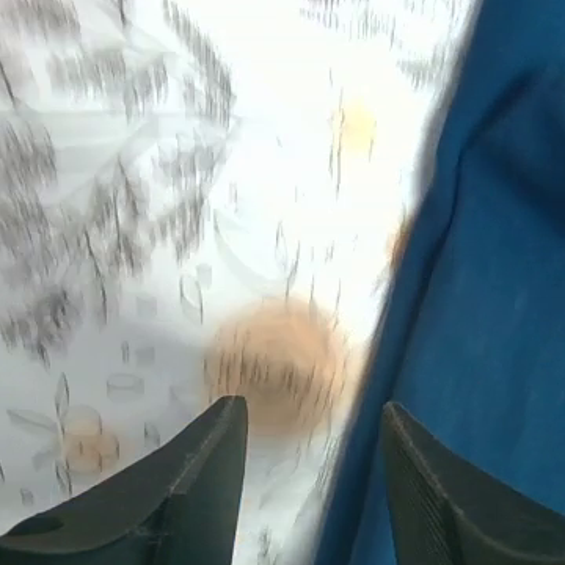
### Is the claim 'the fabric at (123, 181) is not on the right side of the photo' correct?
yes

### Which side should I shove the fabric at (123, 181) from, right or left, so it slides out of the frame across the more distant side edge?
left

